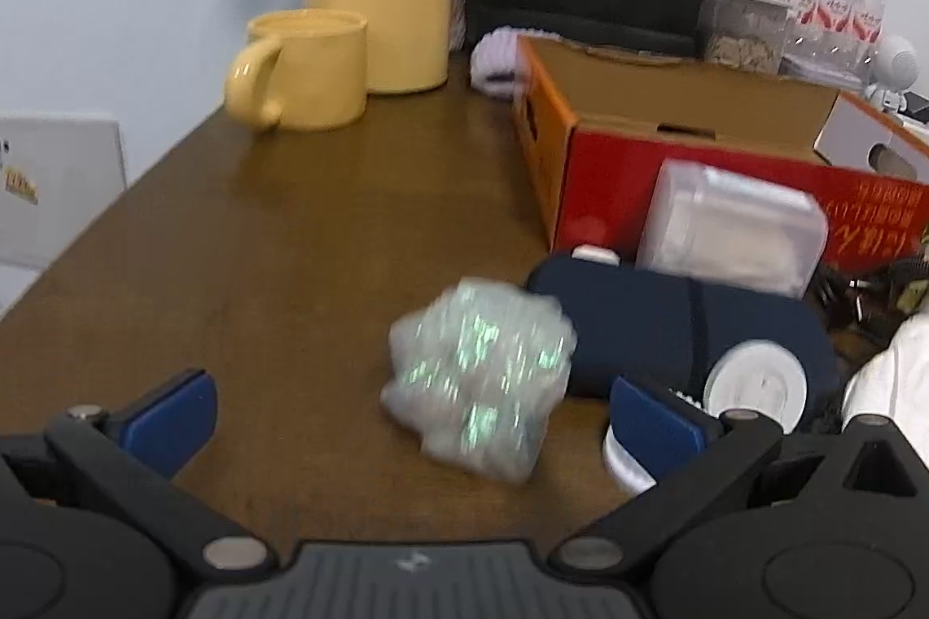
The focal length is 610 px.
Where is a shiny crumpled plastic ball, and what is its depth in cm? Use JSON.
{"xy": [480, 377], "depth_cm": 16.9}
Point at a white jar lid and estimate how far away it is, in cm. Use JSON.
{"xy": [755, 383], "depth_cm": 18.7}
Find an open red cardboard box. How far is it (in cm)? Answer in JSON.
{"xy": [728, 159], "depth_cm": 26.9}
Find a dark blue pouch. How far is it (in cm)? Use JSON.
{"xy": [675, 322], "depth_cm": 21.8}
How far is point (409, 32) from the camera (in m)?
0.506
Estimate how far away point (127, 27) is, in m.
0.801
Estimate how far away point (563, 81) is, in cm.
48.0
